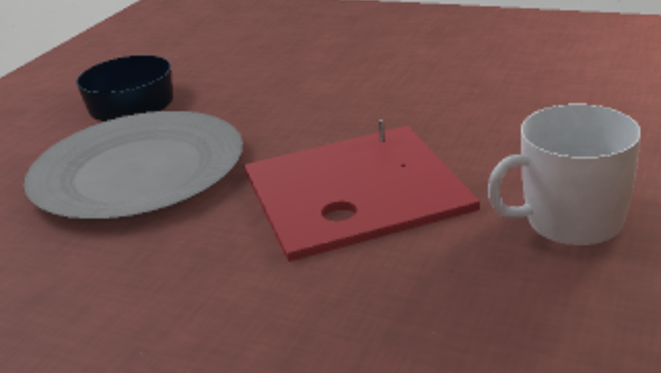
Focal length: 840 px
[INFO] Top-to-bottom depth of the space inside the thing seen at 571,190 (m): 0.09
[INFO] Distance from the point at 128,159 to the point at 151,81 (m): 0.21
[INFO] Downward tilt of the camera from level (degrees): 31
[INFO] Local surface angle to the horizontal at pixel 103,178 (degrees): 0
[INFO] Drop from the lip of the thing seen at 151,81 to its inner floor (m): 0.03
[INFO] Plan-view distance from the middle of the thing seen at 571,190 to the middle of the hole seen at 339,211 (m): 0.21
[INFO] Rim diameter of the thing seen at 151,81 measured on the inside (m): 0.11
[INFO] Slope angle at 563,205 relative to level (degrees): 85
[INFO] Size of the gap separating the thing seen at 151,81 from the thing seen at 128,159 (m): 0.02
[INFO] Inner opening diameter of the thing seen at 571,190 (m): 0.09
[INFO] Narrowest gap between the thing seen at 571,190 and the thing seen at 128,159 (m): 0.28
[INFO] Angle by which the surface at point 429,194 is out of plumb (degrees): 90
